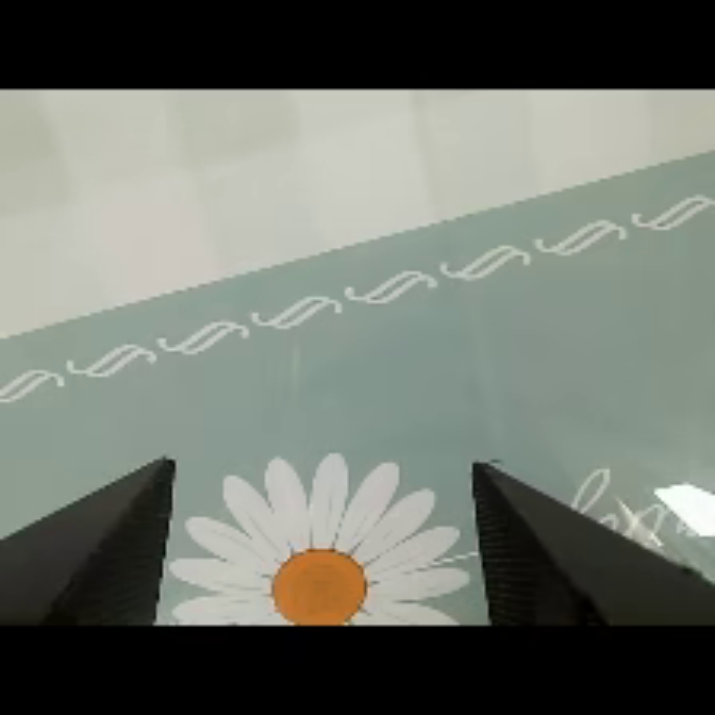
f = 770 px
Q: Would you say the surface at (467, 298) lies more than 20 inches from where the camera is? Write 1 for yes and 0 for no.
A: 0
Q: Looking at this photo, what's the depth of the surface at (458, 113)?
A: 10.3 inches
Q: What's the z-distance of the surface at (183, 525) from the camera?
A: 11.8 inches
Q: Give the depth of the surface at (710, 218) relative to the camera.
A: 10.9 inches
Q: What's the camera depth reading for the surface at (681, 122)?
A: 10.5 inches
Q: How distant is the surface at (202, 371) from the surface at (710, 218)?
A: 7.6 inches
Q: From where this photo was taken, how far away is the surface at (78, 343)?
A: 10.9 inches
